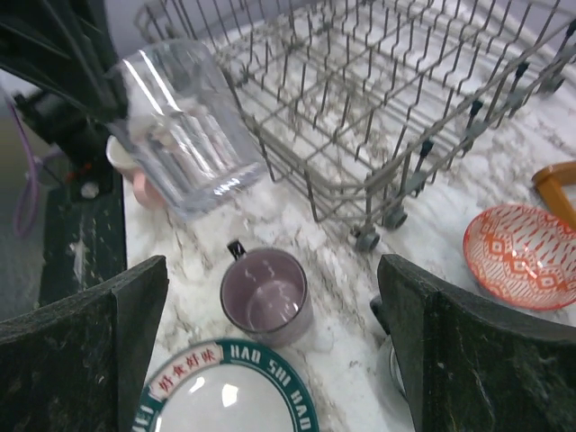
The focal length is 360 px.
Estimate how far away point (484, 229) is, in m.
0.40
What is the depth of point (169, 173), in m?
0.20
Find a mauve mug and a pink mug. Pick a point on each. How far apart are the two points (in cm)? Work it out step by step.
Mauve mug: pixel (265, 297), depth ≈ 43.5 cm
Pink mug: pixel (148, 197), depth ≈ 44.4 cm
Gap in the image plane ≈ 19.1 cm
Depth gap = 44.4 − 43.5 = 0.9 cm
Straight-line distance = √(gap in the image plane² + depth gap²) = √(19.1² + 0.9²) = 19.1 cm
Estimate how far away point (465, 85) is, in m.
0.57
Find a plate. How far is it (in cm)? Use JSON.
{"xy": [220, 384], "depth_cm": 38.2}
